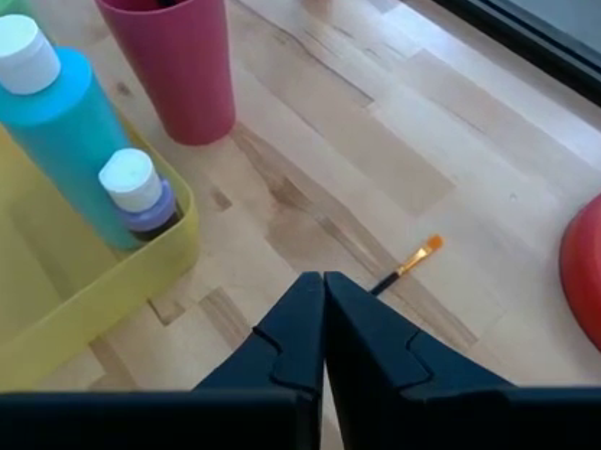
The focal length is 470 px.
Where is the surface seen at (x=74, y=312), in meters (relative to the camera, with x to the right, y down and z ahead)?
(-0.121, 0.047, 0.249)

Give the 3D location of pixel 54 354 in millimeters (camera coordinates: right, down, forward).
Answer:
(-143, 75, 270)

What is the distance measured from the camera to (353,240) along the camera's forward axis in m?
0.323

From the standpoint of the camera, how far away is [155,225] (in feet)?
0.841

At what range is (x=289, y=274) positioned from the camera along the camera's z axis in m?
0.312

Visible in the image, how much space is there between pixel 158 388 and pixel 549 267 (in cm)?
25.9

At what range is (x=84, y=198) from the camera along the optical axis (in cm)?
25.3

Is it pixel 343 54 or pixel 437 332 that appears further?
pixel 343 54

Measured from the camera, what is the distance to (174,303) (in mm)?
305

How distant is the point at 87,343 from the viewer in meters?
0.292

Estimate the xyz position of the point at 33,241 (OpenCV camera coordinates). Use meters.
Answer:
(-0.190, 0.012, 0.328)

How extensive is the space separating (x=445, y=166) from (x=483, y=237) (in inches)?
2.39

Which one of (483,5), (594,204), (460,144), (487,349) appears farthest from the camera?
(483,5)

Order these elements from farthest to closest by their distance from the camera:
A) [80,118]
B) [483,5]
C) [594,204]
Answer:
[483,5], [594,204], [80,118]

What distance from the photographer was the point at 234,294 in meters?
0.307

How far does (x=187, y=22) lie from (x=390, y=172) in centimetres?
17.4

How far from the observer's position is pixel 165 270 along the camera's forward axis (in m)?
0.287

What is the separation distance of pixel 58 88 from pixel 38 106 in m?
0.012

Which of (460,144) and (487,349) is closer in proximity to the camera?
(487,349)

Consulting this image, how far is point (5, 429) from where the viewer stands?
0.034 meters

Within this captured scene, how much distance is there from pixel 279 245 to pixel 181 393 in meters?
0.285

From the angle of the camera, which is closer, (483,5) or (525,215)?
(525,215)

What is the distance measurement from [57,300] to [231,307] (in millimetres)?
117
